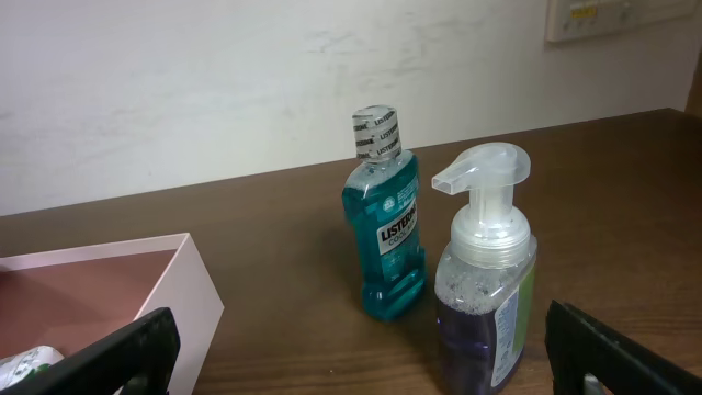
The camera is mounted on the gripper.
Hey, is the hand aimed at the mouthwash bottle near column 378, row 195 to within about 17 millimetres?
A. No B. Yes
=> A
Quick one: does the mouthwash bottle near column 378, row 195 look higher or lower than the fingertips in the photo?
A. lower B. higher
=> B
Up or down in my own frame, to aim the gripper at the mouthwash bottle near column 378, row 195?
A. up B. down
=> B
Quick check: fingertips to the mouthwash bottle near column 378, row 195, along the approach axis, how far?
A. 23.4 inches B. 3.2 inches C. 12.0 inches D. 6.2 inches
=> D
